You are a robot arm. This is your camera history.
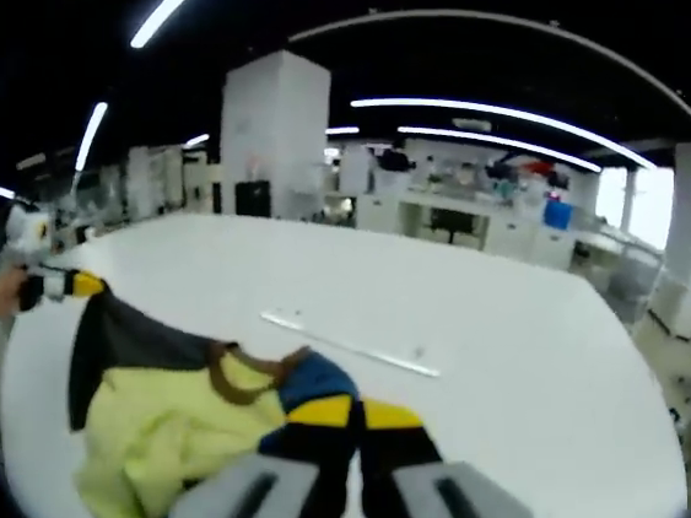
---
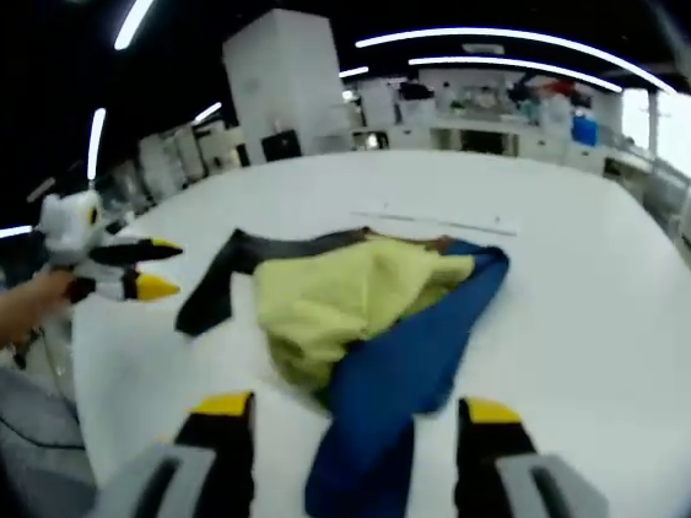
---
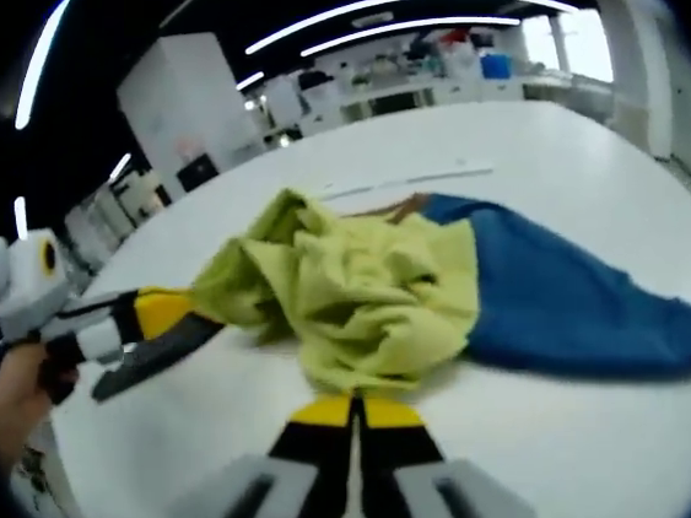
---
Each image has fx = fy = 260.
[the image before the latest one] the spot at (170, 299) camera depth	1ft
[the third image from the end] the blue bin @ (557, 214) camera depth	5ft
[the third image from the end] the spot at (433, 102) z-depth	13ft
